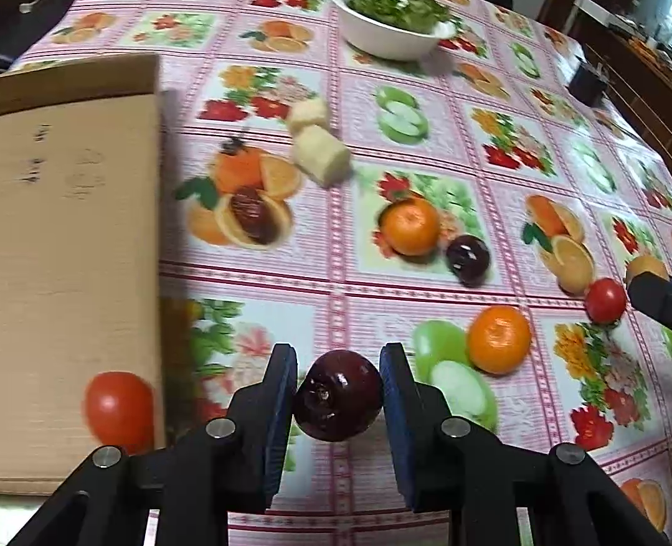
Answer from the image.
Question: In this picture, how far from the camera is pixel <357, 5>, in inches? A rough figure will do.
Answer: around 14 inches

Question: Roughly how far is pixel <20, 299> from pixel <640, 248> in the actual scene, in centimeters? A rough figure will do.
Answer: around 50 centimeters

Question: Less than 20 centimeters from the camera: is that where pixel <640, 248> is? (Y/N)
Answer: N

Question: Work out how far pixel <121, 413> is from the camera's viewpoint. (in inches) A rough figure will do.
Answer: around 5 inches

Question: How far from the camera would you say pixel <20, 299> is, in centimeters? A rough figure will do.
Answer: around 15 centimeters

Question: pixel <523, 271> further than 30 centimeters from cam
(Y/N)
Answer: N

